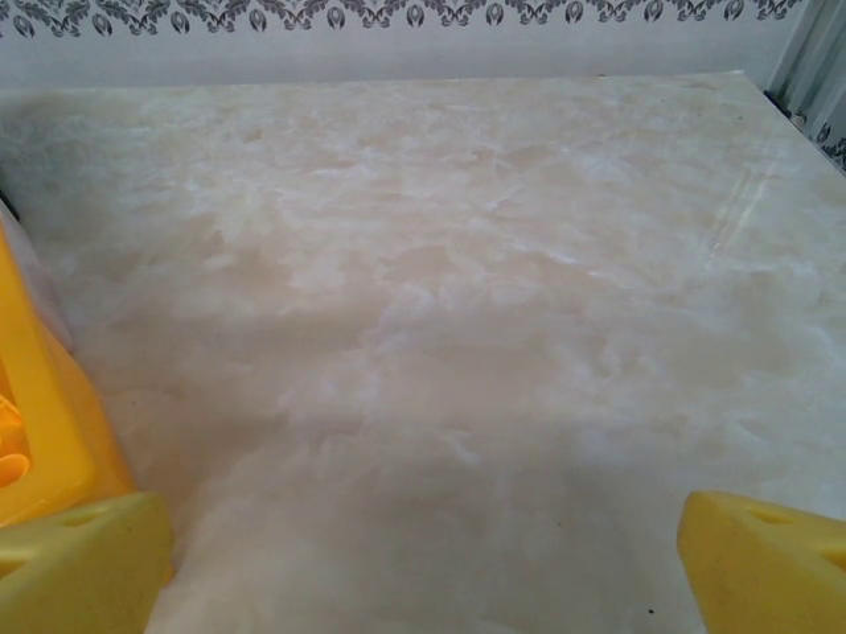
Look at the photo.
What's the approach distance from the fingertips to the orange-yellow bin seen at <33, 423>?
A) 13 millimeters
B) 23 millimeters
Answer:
B
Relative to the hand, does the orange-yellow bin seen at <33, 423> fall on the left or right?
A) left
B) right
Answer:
A
